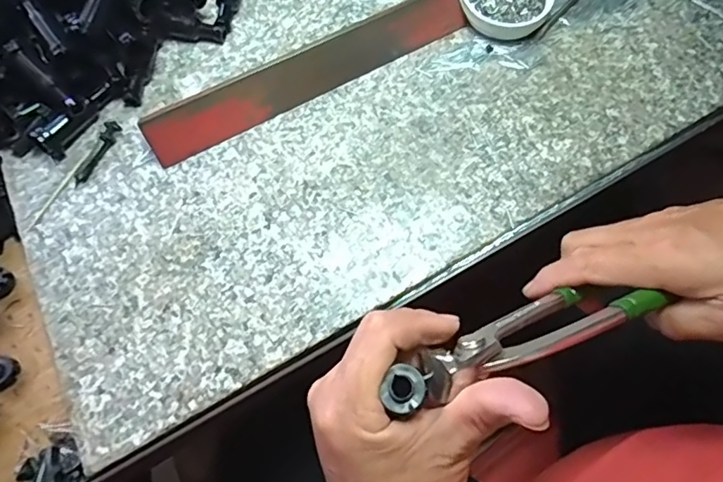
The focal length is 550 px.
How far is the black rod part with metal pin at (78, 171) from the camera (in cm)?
37.9
